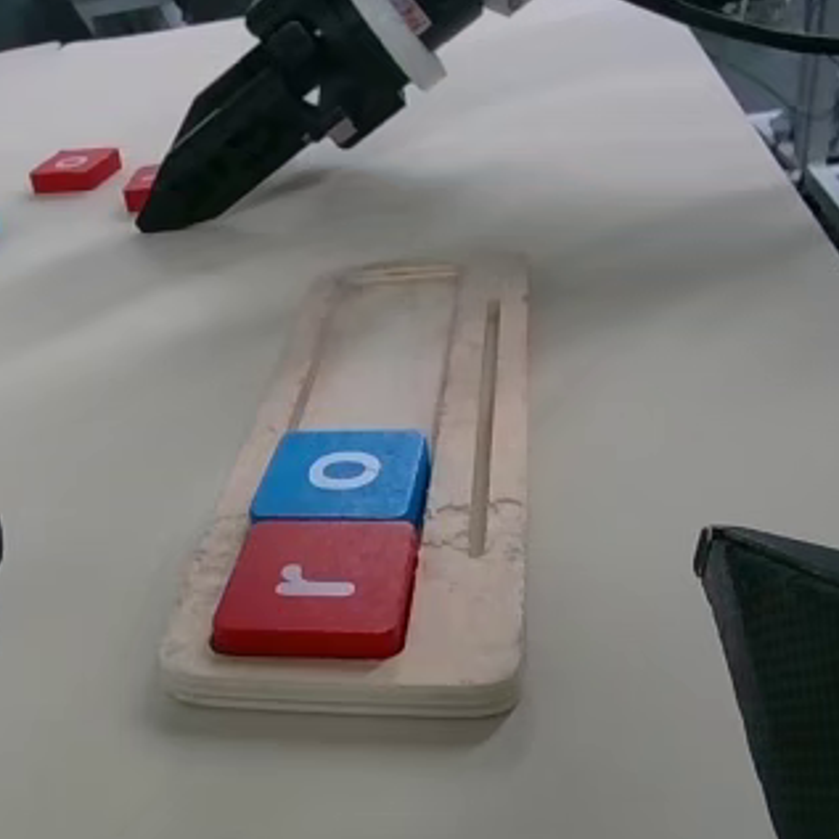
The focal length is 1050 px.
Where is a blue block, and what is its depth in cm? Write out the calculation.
Position in the image: (369, 475)
Endpoints: (266, 472), (428, 478)
Apparent span = sqrt((428 - 266)^2 + (478 - 472)^2) = 162 px
Physical span ≈ 3.0 cm
Depth = focal length * physical span / apparent span = 1050 * 3.0 / 162 = 19.4 cm
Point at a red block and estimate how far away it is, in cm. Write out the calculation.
Position in the image: (80, 168)
Endpoints: (33, 170), (117, 170)
Apparent span = 117 - 33 = 84 px
Physical span ≈ 3.4 cm
Depth = focal length * physical span / apparent span = 1050 * 3.4 / 84 = 42.5 cm
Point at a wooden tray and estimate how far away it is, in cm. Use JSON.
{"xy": [403, 342], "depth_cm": 24.2}
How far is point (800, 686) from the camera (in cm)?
8.3
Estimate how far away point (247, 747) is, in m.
0.156
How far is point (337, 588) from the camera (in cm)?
16.4
